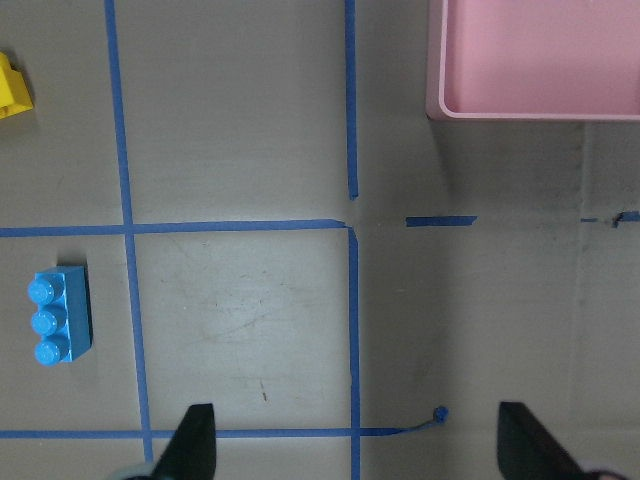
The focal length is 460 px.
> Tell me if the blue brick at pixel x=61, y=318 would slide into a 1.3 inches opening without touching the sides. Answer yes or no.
no
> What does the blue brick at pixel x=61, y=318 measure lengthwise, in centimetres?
10.2 centimetres
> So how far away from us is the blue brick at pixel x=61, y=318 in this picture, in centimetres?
47.8 centimetres
